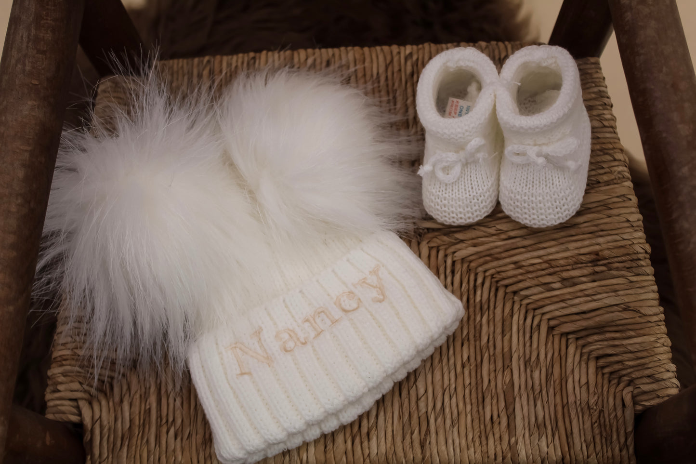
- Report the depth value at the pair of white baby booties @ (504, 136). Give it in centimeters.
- 34.6 cm
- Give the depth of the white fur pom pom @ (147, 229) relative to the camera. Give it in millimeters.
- 318 mm
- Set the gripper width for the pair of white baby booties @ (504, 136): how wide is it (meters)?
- 0.090 m
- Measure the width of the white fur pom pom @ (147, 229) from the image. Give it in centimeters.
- 13.0 cm
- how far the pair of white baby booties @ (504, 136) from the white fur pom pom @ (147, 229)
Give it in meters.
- 0.174 m
